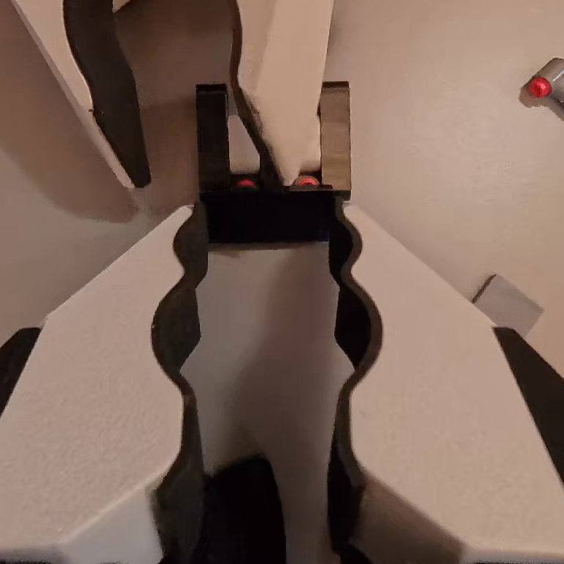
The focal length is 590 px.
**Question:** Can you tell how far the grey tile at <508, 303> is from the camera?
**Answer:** Approximately 0.158 m.

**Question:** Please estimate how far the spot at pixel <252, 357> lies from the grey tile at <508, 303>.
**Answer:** Approximately 0.069 m.

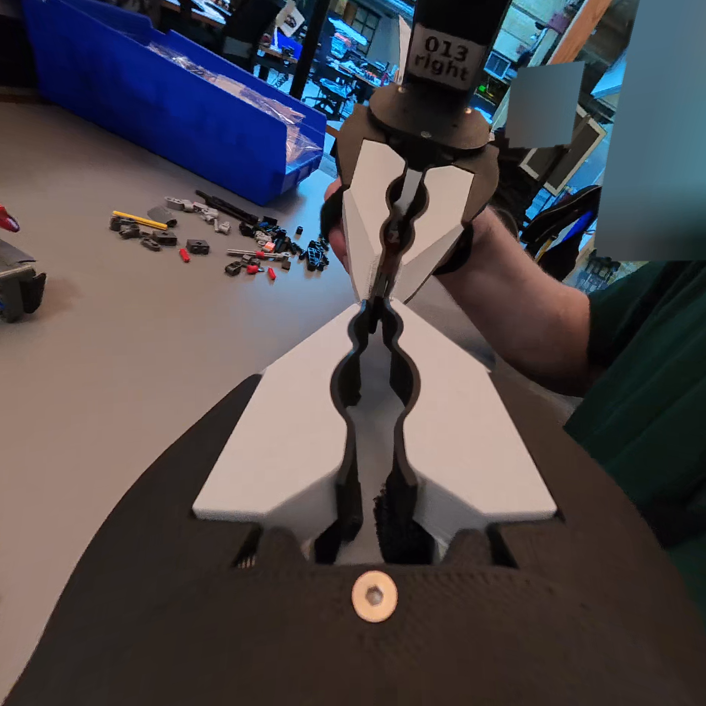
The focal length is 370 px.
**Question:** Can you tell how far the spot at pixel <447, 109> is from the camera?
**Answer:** Approximately 0.208 m.

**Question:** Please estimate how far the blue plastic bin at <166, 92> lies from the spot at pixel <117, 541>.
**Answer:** Approximately 0.482 m.

